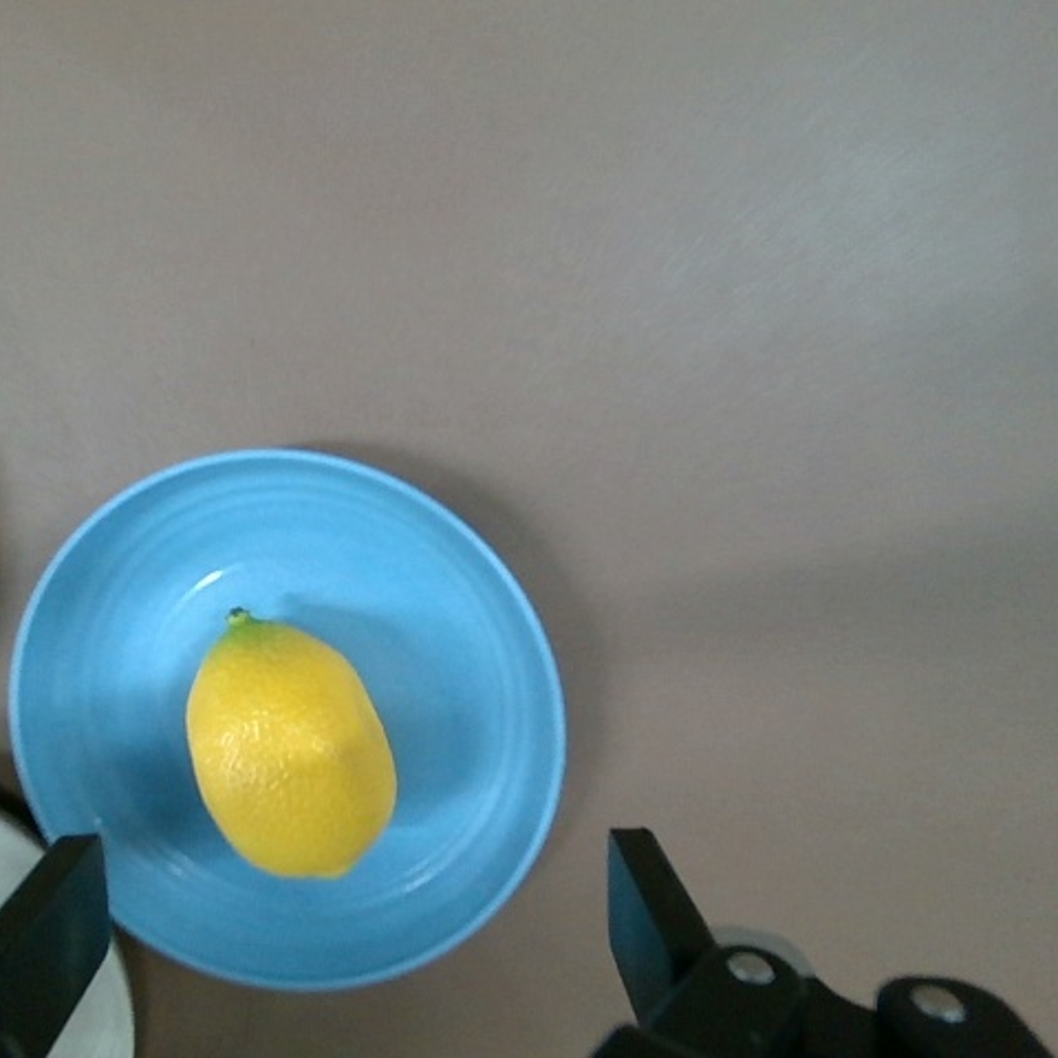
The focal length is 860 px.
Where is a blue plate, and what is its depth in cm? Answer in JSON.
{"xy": [314, 541], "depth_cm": 30.2}
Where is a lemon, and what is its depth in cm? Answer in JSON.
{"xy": [289, 750], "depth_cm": 26.1}
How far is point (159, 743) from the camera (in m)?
0.316
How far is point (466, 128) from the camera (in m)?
0.288
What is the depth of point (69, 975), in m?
0.132
